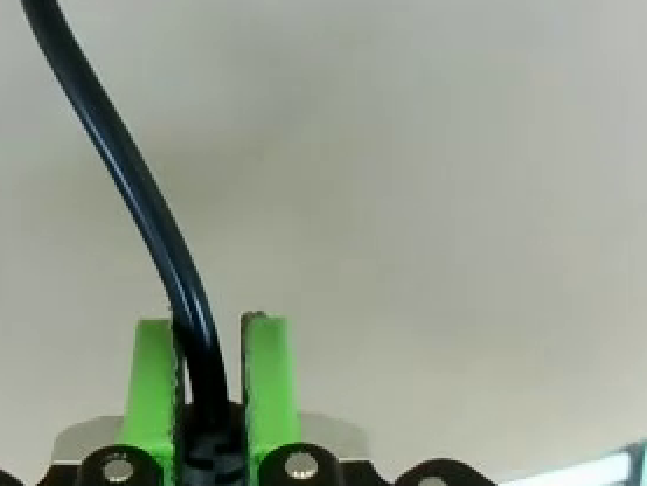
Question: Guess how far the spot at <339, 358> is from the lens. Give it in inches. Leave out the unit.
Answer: 12

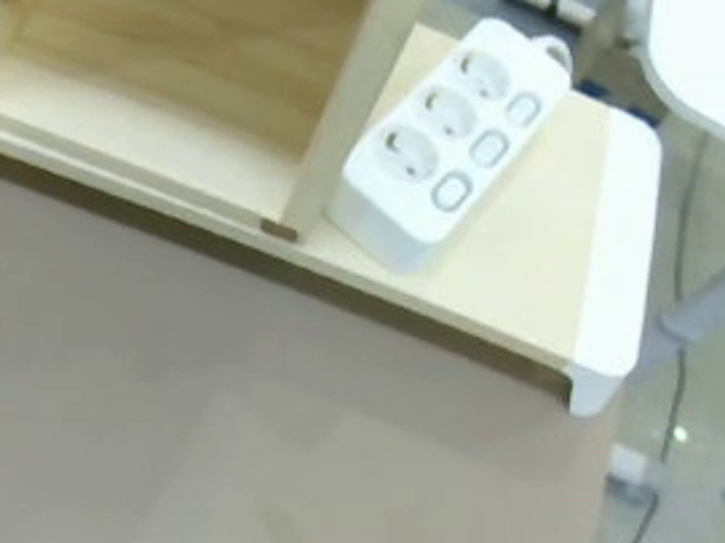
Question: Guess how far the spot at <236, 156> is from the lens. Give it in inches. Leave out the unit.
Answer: 21

